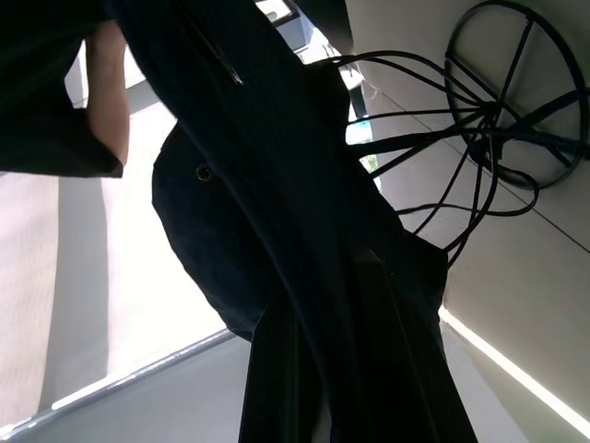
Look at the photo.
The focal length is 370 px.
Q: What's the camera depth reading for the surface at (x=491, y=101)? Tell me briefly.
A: Its depth is about 26.9 cm.
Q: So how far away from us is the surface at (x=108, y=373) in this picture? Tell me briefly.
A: Around 85.6 cm.
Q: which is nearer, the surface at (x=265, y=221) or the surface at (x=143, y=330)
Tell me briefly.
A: That's the surface at (x=265, y=221).
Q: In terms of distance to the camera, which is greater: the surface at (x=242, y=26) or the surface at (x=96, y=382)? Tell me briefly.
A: Looks like the surface at (x=96, y=382).
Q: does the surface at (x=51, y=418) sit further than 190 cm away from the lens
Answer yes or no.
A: No
